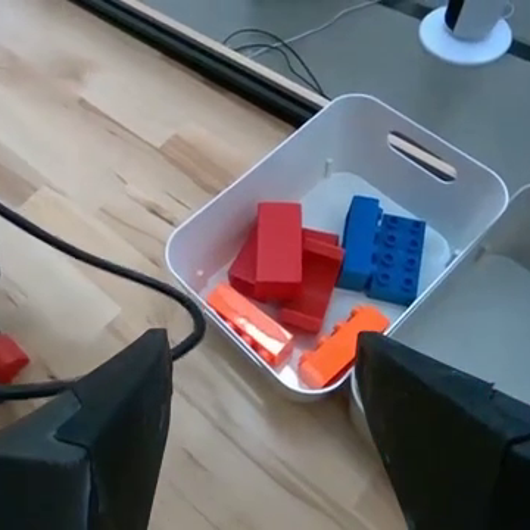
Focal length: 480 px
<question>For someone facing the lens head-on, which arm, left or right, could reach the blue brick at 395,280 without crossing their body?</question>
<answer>Left.</answer>
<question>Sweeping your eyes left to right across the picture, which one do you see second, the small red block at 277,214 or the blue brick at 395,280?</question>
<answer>The blue brick.</answer>
